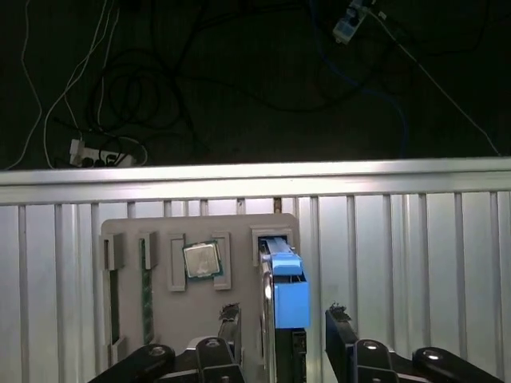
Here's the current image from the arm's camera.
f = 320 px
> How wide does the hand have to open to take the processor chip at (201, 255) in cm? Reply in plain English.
The real-world width of the processor chip at (201, 255) is close to 3.4 cm.
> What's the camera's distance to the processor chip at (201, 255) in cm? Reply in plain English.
From the lens, the processor chip at (201, 255) is about 32.0 cm away.
